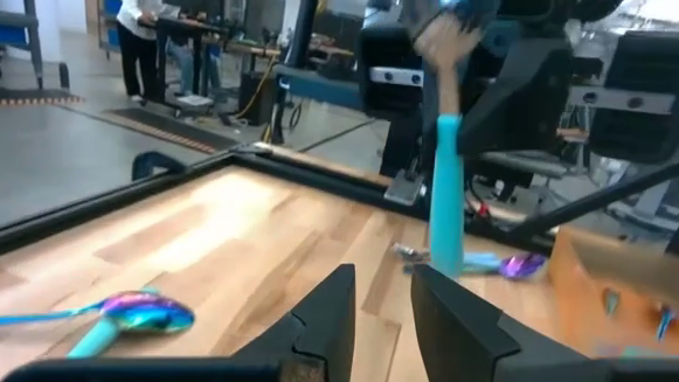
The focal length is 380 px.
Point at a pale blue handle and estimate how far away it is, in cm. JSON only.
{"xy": [447, 199], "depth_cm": 17.0}
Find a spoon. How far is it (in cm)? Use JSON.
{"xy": [143, 311], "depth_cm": 29.1}
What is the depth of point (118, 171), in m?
2.507
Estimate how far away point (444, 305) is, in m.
0.079
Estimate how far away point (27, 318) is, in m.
0.273
